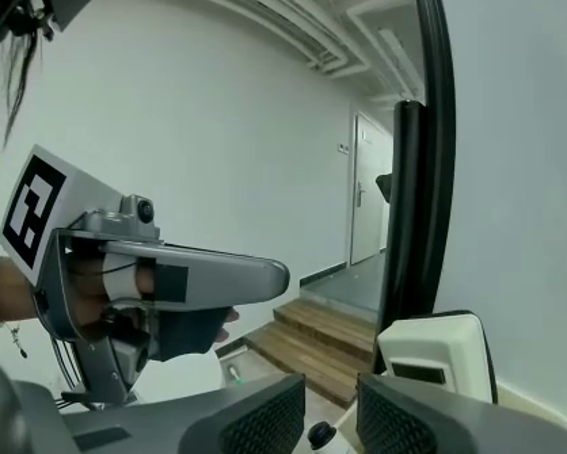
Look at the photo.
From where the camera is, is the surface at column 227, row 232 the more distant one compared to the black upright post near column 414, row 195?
Yes
